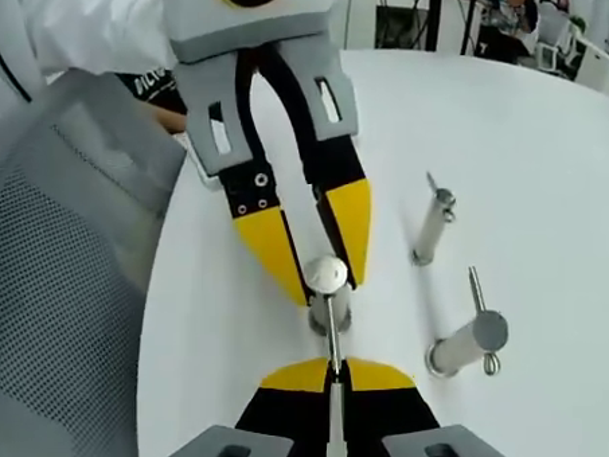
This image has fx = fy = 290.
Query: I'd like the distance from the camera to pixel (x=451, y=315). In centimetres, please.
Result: 16.3 centimetres.
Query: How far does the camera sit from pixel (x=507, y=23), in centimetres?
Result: 128.6 centimetres.
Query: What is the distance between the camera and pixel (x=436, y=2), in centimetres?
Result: 52.8 centimetres.
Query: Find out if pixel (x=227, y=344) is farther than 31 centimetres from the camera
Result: No.
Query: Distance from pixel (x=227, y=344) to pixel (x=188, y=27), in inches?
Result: 6.9 inches.
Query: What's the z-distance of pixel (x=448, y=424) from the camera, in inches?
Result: 4.8 inches.
